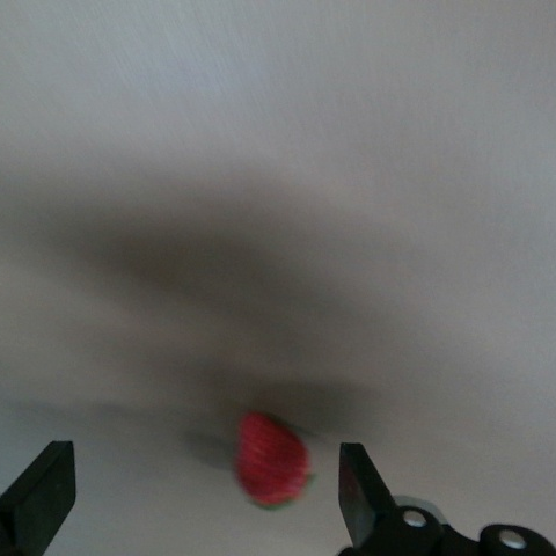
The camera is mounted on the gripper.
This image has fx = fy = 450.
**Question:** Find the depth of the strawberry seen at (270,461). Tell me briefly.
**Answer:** Seen from the camera, the strawberry seen at (270,461) lies at a depth of 18.3 centimetres.

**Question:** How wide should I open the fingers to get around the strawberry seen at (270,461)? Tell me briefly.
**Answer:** A gripper closing on the strawberry seen at (270,461) needs an opening of about 3.1 centimetres.

